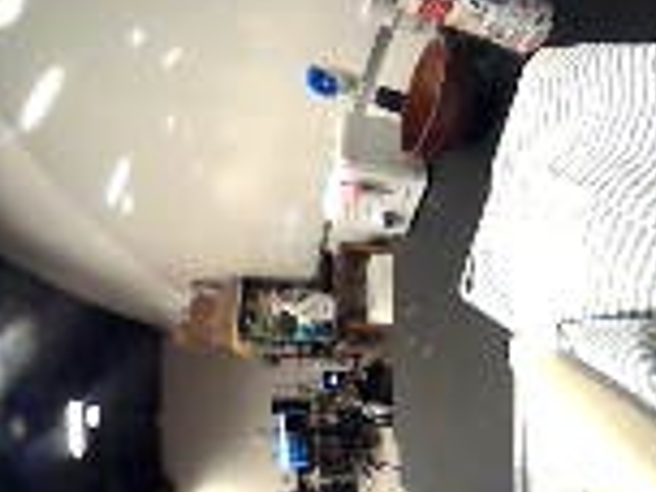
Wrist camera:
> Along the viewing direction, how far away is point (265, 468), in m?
4.935 meters
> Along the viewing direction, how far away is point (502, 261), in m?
0.325 meters
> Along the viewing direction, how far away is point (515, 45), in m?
0.318 meters
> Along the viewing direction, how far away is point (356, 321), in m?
1.502 meters
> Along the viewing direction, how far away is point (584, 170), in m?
0.206 meters
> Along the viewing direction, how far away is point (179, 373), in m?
5.803 meters
